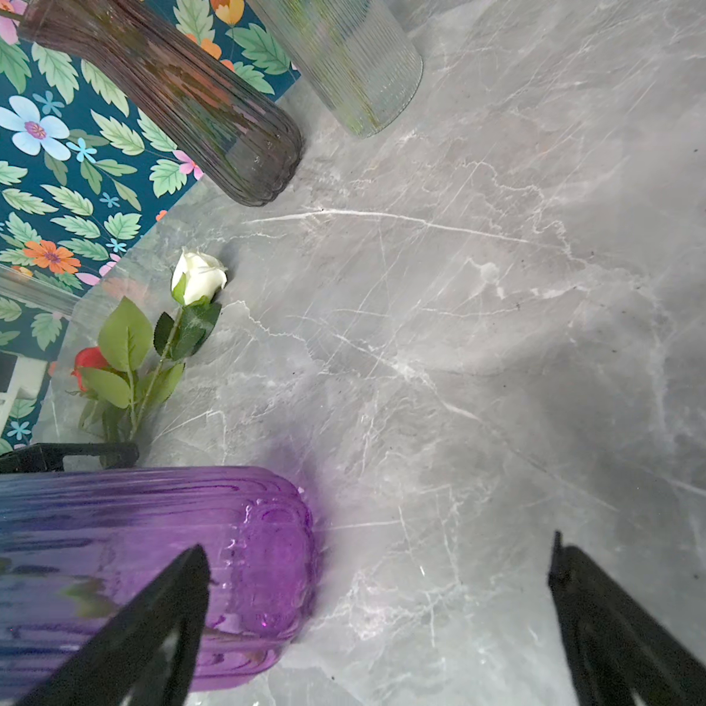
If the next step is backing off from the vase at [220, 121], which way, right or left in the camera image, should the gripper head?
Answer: right
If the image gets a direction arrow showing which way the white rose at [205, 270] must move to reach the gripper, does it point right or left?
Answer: right
